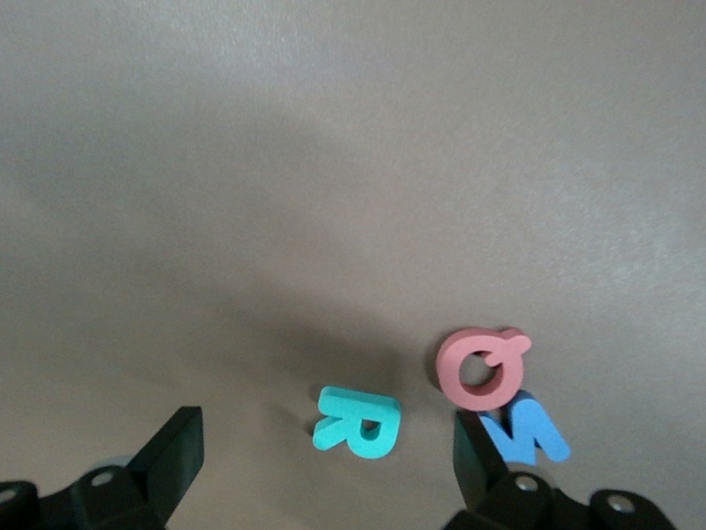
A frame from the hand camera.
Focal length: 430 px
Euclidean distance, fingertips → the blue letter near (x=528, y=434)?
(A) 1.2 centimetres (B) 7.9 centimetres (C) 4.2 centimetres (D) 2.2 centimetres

(B)

